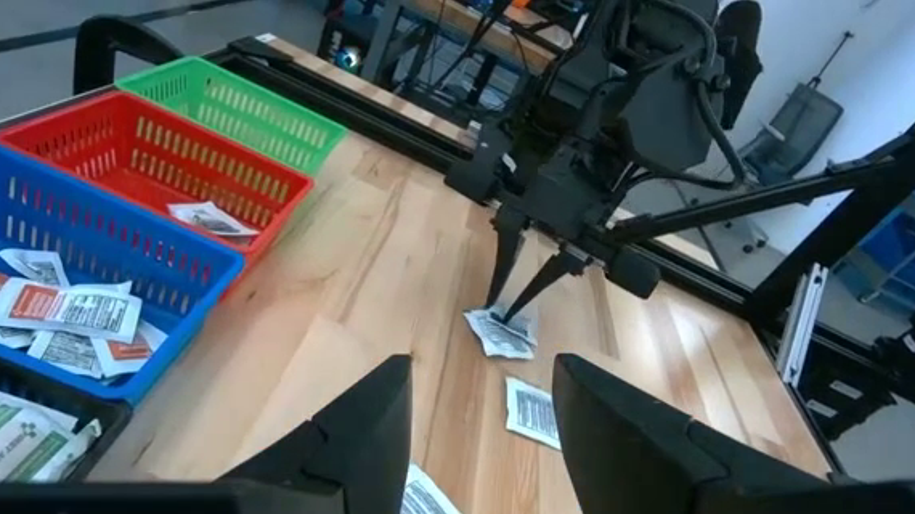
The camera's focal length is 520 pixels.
Q1. wrist cam: the blue bin seen at column 2, row 203 above or below the jaws' center line, how far
A1. Up: 0.4 centimetres.

Q2. How do I reposition the tool tip sideways and up or down so it's aimed at the long green-striped packet seen at column 12, row 447?
A2. Left: 16.4 centimetres; down: 6.1 centimetres.

Q3. If we only count the gripper's forward direction, how far is the long green-striped packet seen at column 12, row 447 from the fingertips?
A3. 5.8 centimetres.

Q4. the depth at the blue bin seen at column 2, row 203?
A4. 28.5 centimetres.

Q5. Can you see if the blue bin seen at column 2, row 203 is left of the fingertips?
A5. Yep.

